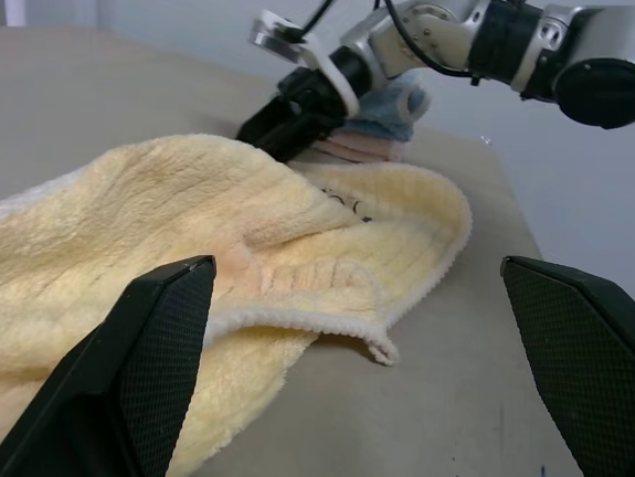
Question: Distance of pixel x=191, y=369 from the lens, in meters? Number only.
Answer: 0.087

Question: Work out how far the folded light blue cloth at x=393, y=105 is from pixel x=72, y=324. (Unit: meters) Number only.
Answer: 0.318

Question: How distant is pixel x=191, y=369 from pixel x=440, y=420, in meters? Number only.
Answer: 0.144

